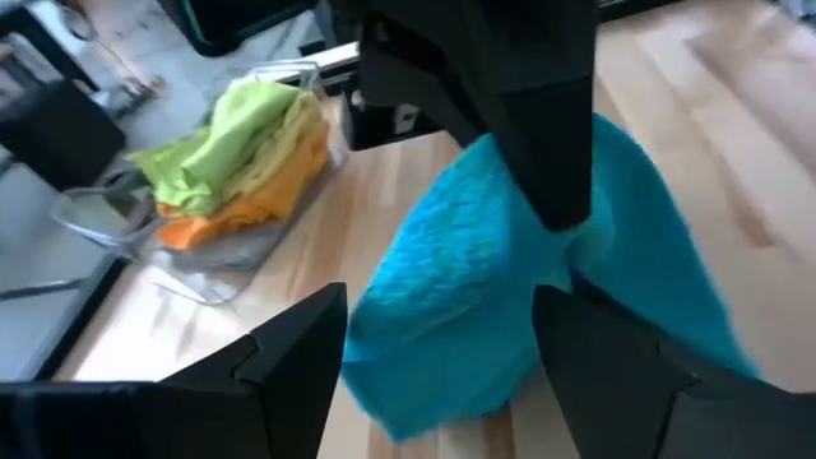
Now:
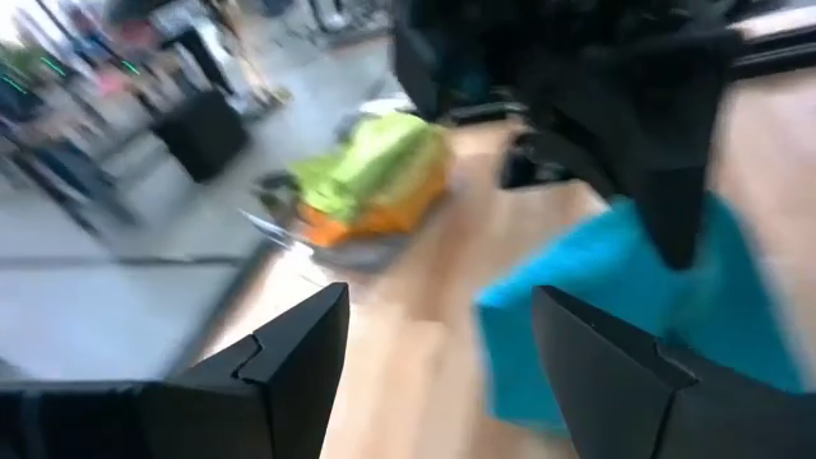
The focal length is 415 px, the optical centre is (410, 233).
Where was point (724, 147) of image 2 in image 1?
[602, 90]
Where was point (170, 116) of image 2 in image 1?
[6, 115]
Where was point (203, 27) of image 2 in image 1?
[40, 9]
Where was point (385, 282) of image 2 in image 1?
[263, 280]
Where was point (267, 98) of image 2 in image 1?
[136, 88]
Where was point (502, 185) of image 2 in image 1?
[352, 142]
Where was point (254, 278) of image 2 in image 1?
[108, 297]
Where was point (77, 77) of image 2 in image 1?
out of view
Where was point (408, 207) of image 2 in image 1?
[280, 189]
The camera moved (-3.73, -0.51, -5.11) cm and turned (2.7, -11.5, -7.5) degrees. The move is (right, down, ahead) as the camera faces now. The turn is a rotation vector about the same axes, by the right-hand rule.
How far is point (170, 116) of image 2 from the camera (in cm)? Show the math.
Same point in image 1: (6, 115)
Lens distortion: small
With the camera's turn undone = (6, 115) rotated by (-2.7, 11.5, 7.5) degrees = (161, 113)
Disparity in x = 161 - 170 = -9 px, too small to triangulate
Estimated depth: about 308.0 cm
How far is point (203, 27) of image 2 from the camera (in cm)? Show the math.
Same point in image 1: (40, 9)
Lens distortion: small
With the camera's turn undone = (40, 9) rotated by (-2.7, 11.5, 7.5) degrees = (199, 26)
Disparity in x = 199 - 203 = -4 px, too small to triangulate
Estimated depth: about 396.2 cm
